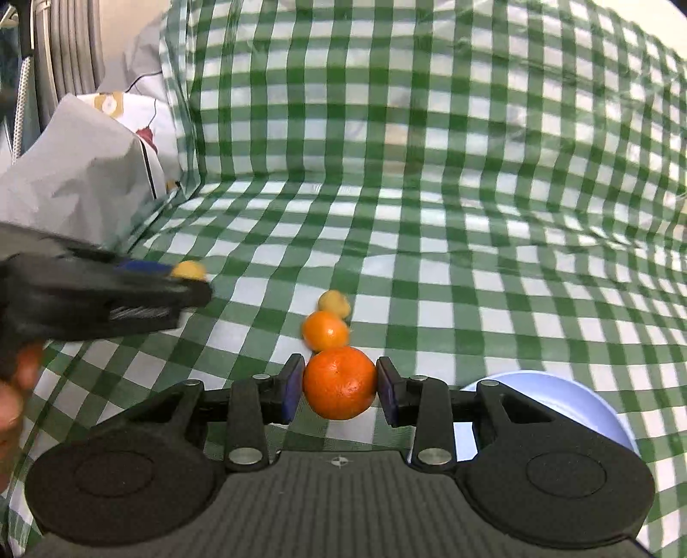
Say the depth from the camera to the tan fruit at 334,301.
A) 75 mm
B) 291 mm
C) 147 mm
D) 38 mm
B
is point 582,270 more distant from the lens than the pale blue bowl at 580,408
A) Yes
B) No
A
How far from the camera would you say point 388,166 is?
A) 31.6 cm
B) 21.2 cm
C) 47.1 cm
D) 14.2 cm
C
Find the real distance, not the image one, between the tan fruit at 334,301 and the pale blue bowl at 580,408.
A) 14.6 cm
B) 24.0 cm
B
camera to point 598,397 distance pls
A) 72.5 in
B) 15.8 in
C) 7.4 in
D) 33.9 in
C
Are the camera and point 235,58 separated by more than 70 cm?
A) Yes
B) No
B
